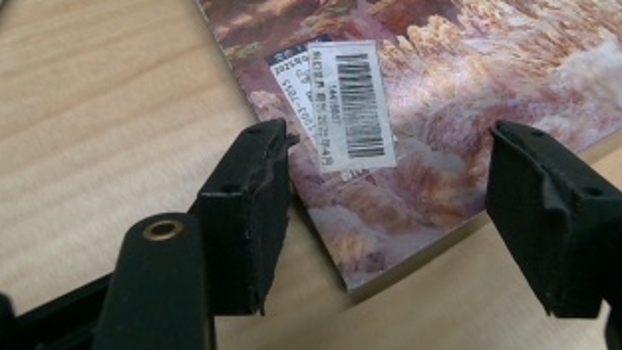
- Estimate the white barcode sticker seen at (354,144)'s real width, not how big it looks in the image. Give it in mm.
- 17 mm
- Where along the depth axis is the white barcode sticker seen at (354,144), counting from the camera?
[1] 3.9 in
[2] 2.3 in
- 1
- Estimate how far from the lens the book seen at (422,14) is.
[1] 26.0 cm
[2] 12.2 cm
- 2
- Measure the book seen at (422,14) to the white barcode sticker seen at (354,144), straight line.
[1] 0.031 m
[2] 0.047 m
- 2
